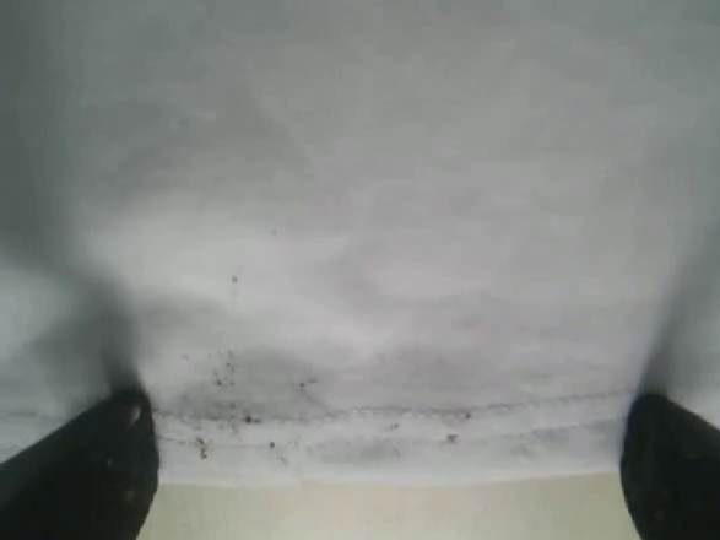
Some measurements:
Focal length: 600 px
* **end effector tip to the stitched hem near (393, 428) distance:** 0.004 m.
